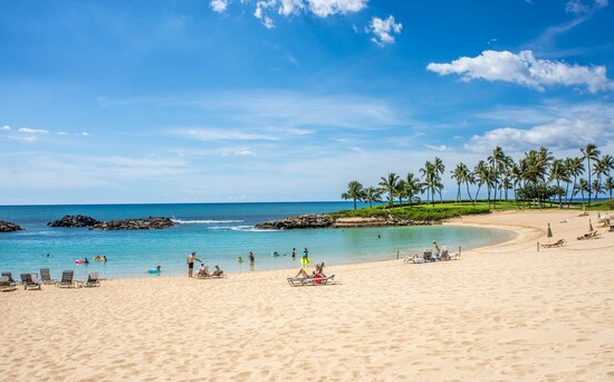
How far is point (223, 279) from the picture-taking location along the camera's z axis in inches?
997

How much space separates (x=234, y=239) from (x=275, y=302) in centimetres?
4906

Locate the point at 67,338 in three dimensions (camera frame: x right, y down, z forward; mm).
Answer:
(-6815, 4218, 12026)

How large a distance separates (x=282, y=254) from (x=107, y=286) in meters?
22.3

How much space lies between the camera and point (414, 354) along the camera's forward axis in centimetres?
894

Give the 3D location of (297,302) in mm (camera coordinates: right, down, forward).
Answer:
(-351, 4188, 15700)

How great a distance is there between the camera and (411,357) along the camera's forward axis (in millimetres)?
8762

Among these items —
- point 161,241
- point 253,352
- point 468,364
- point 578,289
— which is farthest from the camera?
point 161,241

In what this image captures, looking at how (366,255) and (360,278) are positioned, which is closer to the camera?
(360,278)

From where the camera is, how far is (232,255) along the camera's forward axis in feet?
144

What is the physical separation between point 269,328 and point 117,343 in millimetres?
4086

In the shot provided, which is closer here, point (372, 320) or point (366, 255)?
point (372, 320)

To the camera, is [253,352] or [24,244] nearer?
[253,352]

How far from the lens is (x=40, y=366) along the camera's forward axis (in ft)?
31.8

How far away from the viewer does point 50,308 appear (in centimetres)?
1680

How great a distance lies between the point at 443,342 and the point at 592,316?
4.32m

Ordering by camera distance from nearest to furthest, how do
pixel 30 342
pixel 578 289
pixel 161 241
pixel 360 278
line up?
pixel 30 342, pixel 578 289, pixel 360 278, pixel 161 241

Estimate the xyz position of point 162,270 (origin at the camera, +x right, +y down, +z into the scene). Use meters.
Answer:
(-11.80, 6.54, 34.25)

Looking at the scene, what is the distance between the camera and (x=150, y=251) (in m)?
49.2

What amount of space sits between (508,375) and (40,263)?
4501cm

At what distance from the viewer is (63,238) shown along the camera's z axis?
246ft

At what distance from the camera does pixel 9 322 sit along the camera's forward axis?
47.3 ft

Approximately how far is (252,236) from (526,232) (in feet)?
136
